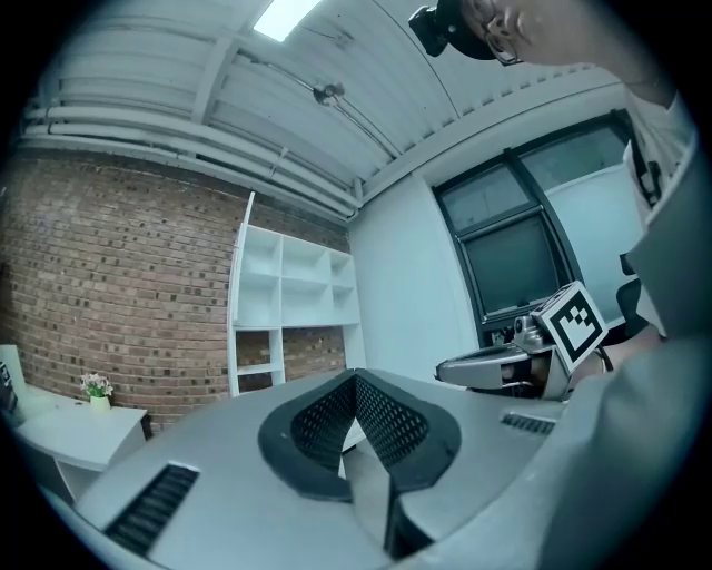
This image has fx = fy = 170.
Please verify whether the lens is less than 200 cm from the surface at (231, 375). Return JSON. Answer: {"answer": true}
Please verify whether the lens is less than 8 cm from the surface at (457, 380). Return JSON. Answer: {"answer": false}
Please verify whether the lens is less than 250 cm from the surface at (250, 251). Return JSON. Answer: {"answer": true}
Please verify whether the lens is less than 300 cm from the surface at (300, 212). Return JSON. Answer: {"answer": true}
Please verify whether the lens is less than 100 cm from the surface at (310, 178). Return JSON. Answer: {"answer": false}
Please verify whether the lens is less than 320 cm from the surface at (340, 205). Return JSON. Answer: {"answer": true}
